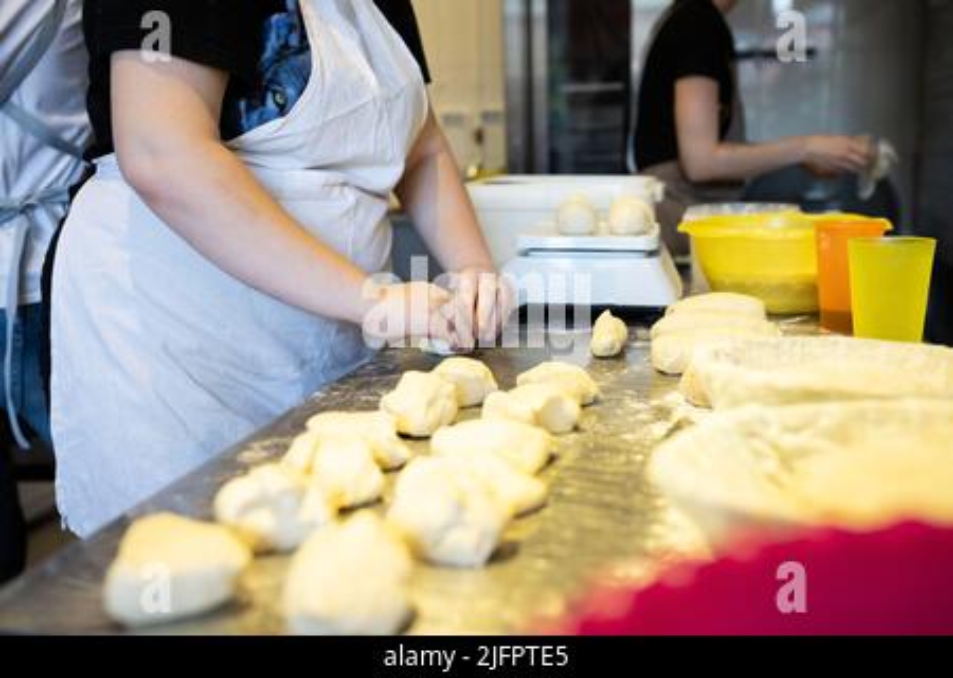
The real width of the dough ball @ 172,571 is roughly 0.08 meters.
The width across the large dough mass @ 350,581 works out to 0.09 meters.
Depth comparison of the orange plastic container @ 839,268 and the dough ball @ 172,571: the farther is the orange plastic container.
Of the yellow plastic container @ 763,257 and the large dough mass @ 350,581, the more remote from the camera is the yellow plastic container.
